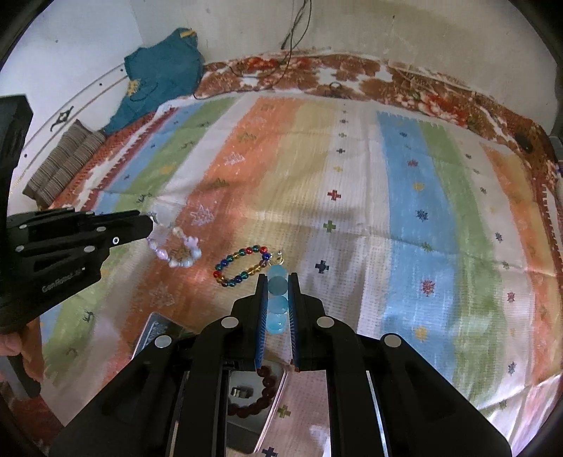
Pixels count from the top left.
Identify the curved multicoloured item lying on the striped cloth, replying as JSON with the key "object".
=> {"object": "beaded bracelet"}
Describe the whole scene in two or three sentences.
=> A black gripper reaches over a bed or similar surface covered with a striped, pastel-coloured cloth dotted with small flower-like motifs. Several beaded pieces of jewellery are in view, some lying on the cloth and one in an open metal container near the bottom. A patterned brown cover shows around the cloth, and a teal fabric item lies at the upper left.
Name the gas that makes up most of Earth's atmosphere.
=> Nitrogen
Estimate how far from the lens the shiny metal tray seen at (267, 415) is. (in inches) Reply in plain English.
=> The shiny metal tray seen at (267, 415) sits about 6.3 in away.
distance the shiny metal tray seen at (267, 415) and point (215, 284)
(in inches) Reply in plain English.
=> Close to 6.7 in.
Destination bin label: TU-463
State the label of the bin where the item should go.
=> TU-463
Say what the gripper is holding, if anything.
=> A light blue beaded strand
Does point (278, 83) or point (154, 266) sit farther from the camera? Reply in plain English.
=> My answer is point (278, 83).
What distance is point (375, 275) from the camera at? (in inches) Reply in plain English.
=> Somewhere near 9.4 in.
